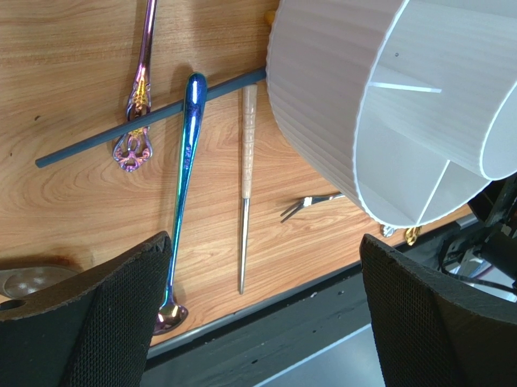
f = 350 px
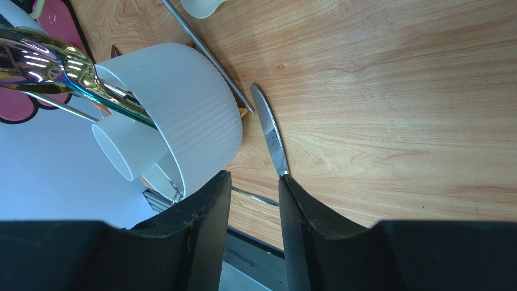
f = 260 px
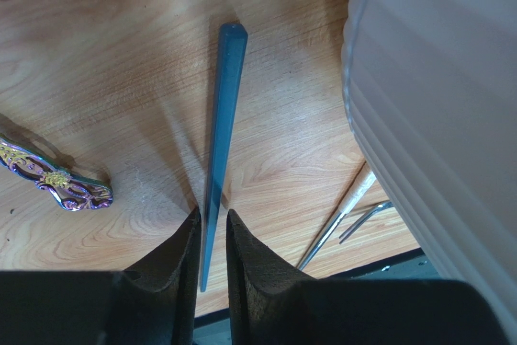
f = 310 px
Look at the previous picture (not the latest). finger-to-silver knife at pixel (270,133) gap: 114 mm
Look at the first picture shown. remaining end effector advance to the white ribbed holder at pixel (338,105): 37 mm
